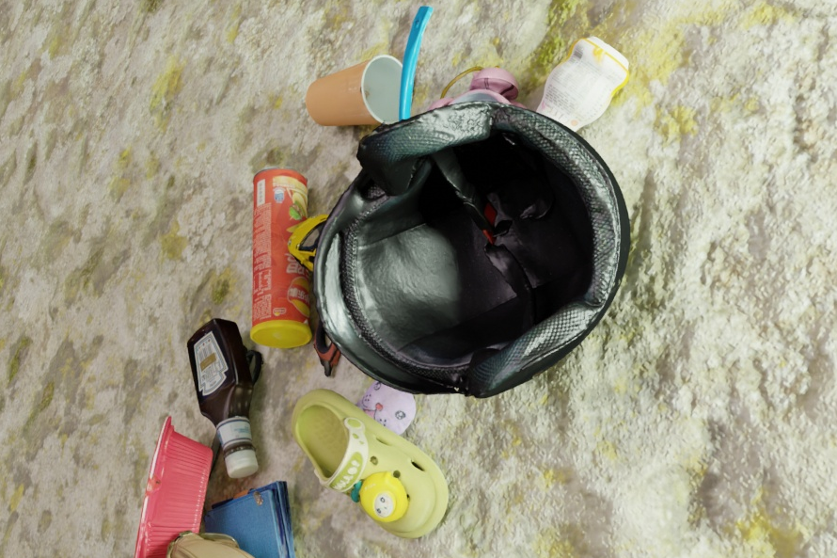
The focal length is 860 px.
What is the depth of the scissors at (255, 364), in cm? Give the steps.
Edge pixels: (247, 350), (241, 478)
True size across the view ~ 16.3 cm
Size in the image = sqrt((247 - 241)**2 + (478 - 350)**2) = 128 px
Distance from the camera = focal length * true size / size in the image = 860 * 16.3 / 128 = 109.5 cm
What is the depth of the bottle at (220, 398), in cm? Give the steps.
Edge pixels: (217, 318), (248, 476)
True size across the view ~ 19.5 cm
Size in the image = sqrt((248 - 217)**2 + (476 - 318)**2) = 161 px
Distance from the camera = focal length * true size / size in the image = 860 * 19.5 / 161 = 104.2 cm
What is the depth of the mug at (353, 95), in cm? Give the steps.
Edge pixels: (306, 92), (399, 91)
True size across the view ~ 11.2 cm
Size in the image = sqrt((399 - 306)**2 + (92 - 91)**2) = 93 px
Distance from the camera = focal length * true size / size in the image = 860 * 11.2 / 93 = 103.6 cm
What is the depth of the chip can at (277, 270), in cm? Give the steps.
Edge pixels: (281, 168), (281, 348)
True size across the view ~ 21.7 cm
Size in the image = 348 - 168 = 180 px
Distance from the camera = focal length * true size / size in the image = 860 * 21.7 / 180 = 103.7 cm
